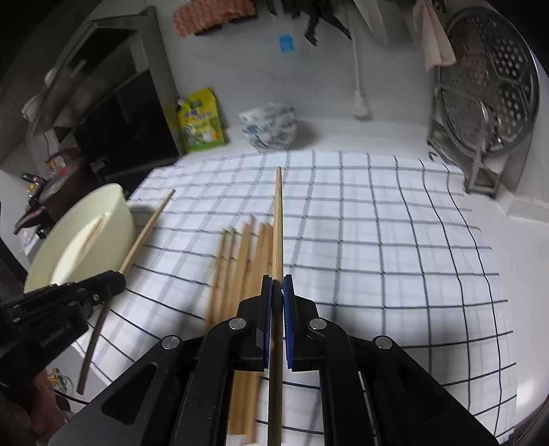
[request] Camera distance of the spot at pixel (187, 399)?
[reply] 3.9 centimeters
[request] Is the separation between the spot at pixel (255, 216) and the camera under 22 centimeters?
[reply] Nope
[request] How much distance separates the camera from the spot at pixel (290, 53)?
[reply] 34.5 centimeters
[request] Measure how far the spot at pixel (431, 98) and the spot at pixel (312, 80) are from each other.
[reply] 29.4 centimeters
[request] So how far away from us is the spot at pixel (404, 74) in this picture?
[reply] 30.4 centimeters
